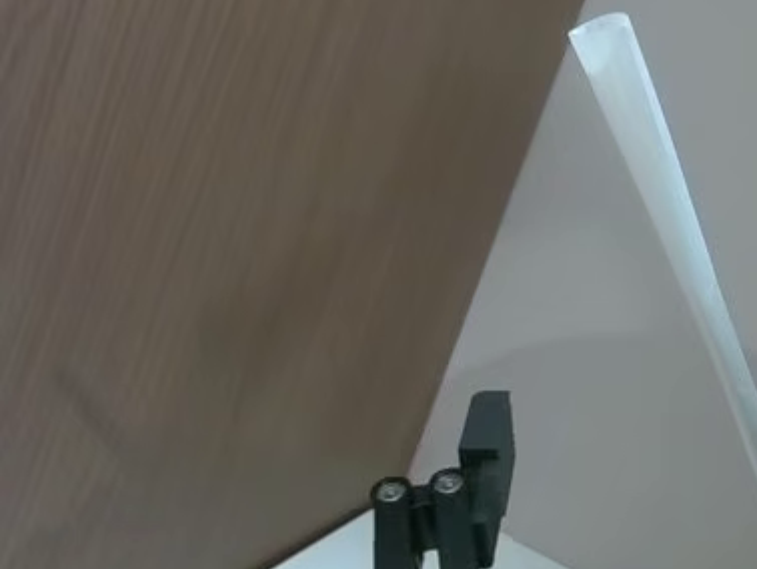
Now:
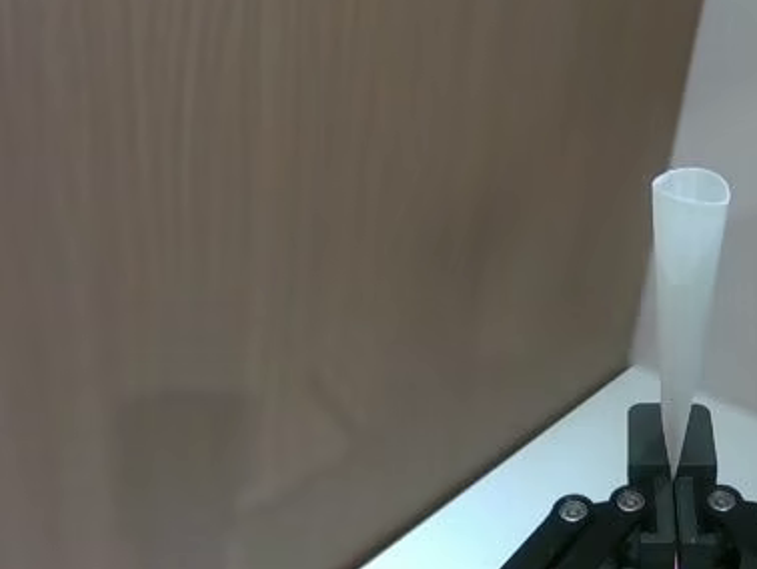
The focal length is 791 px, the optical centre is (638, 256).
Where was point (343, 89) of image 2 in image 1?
[153, 133]
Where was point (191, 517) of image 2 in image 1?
out of view
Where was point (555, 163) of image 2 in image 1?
[365, 257]
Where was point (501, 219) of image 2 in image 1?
[297, 306]
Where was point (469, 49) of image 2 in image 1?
[300, 122]
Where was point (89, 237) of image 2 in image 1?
out of view
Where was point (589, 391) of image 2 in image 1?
[355, 512]
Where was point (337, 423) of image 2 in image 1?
[48, 519]
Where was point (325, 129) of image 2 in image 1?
[122, 171]
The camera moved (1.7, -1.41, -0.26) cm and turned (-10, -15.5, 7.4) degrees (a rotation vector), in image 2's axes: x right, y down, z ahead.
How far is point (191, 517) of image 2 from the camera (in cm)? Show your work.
In image 1: out of view, so can't triangulate
Estimated depth ≈ 36.3 cm
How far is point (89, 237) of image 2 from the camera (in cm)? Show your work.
In image 1: out of view, so can't triangulate
Estimated depth ≈ 28.0 cm
